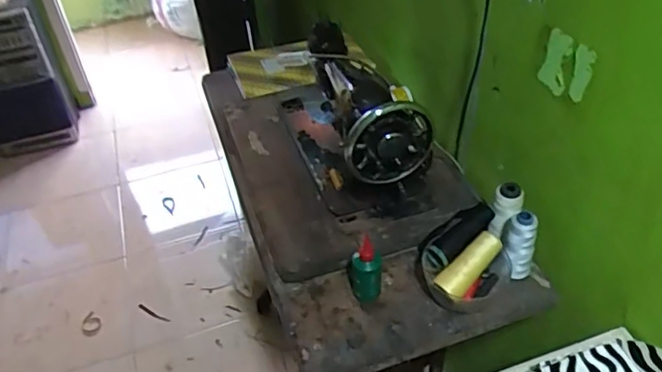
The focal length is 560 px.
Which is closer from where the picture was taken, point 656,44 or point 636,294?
point 656,44

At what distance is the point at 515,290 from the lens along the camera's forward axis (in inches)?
32.39

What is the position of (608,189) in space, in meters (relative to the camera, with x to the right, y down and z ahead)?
(0.363, 0.005, 0.739)

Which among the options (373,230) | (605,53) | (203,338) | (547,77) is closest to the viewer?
(605,53)

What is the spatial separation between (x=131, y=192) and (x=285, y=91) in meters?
1.257

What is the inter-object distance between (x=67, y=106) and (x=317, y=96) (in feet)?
5.228

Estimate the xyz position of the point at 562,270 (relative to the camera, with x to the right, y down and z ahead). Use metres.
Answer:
(0.366, 0.134, 0.894)

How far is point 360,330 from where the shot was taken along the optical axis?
2.540 feet

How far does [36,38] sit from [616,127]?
6.204 feet

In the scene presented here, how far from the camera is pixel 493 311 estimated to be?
31.71 inches

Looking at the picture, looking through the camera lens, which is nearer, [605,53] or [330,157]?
[605,53]

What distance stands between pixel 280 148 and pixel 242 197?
141 millimetres

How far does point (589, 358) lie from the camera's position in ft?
2.140

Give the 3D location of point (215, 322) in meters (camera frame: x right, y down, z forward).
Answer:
(-0.344, 0.406, 1.681)

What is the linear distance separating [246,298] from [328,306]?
0.922 meters

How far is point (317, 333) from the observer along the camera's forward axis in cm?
78.6

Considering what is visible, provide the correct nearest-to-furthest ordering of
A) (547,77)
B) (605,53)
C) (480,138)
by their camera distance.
(605,53) < (547,77) < (480,138)

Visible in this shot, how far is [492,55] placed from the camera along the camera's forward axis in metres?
0.888

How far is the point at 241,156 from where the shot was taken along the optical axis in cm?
105.3

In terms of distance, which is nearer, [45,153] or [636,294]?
[636,294]

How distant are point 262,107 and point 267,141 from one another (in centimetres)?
9.1

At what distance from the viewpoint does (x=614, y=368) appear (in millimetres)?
647

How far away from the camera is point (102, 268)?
1904 millimetres
